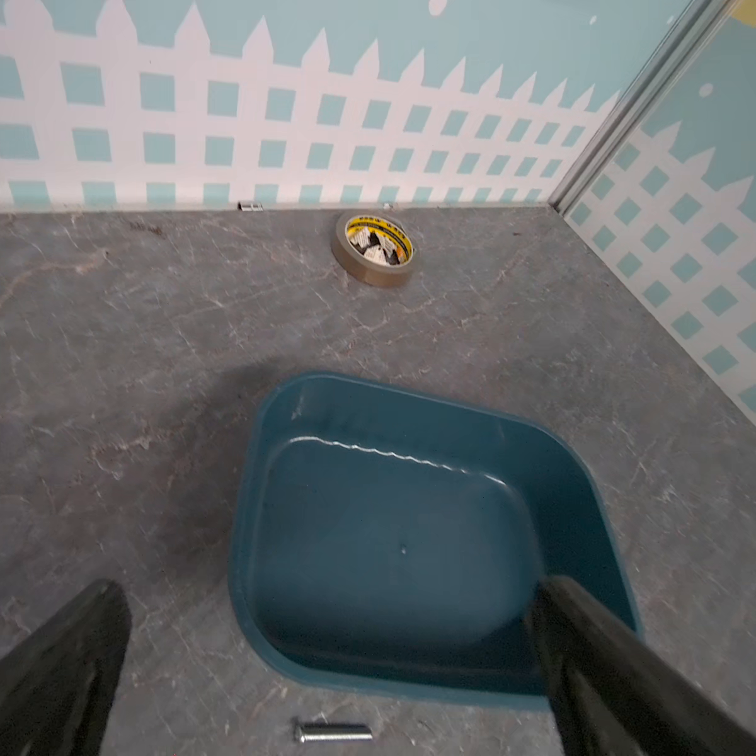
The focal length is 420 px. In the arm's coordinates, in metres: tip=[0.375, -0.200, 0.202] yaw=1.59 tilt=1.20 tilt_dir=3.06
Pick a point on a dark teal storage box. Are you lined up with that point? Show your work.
Dark teal storage box: pixel (412, 502)
Going straight down, the gripper lands at: (244, 696)
Gap right in the picture ≈ 0.112 m
Gap up in the picture ≈ 0.112 m
Picture right, in the arm's axes = (cos(yaw), sin(yaw)) = (cos(1.59), sin(1.59)) = (-0.019, 1.000)
Picture up, in the arm's axes = (-sin(yaw), cos(yaw)) = (-1.000, -0.019)
Move = gap right * picture right + gap up * picture up = 0.112 * (-0.019, 1.000) + 0.112 * (-1.000, -0.019) = (-0.114, 0.110) m
Target = tip + move = (0.375, -0.200) + (-0.114, 0.110) = (0.261, -0.090) m
Distance to move = sqrt((-0.114)^2 + 0.110^2) = 0.158 m
Lined up (within 0.02 m)? 0.158 >= 0.02, so no
